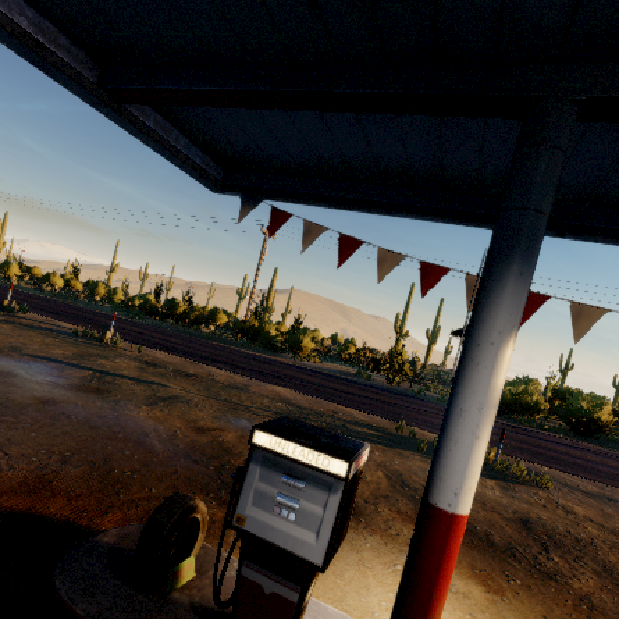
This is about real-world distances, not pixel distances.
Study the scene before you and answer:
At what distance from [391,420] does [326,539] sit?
36.7 ft

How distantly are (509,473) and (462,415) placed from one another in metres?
8.91

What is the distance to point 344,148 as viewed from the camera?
4.69m

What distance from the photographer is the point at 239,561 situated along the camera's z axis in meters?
2.89

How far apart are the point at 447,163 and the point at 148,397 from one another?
7.65 m

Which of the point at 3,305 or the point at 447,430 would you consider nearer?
the point at 447,430

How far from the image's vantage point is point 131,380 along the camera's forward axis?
34.3 feet

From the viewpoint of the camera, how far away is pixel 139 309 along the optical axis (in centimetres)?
3156

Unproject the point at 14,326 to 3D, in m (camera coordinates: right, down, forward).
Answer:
(-10.00, 0.59, 13.94)

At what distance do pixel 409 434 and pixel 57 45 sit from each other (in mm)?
10830

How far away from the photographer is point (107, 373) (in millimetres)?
10646

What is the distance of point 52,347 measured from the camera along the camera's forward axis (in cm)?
1216

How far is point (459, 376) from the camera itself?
287cm

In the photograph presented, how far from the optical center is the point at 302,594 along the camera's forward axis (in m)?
2.75

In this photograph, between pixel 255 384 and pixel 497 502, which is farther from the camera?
pixel 255 384

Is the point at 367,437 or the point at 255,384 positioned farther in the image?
the point at 255,384

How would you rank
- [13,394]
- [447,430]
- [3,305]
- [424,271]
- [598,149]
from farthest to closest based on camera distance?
[3,305] → [13,394] → [424,271] → [598,149] → [447,430]

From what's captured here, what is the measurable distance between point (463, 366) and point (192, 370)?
11.9 m

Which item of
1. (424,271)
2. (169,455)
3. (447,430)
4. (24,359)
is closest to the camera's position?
(447,430)

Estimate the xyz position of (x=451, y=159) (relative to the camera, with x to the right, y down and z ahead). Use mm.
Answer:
(1295, -1389, 4458)

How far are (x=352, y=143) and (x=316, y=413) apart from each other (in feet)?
27.6

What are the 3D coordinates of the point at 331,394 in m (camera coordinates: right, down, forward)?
(0.69, 3.00, 15.48)

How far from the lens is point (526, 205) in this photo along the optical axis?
2826mm
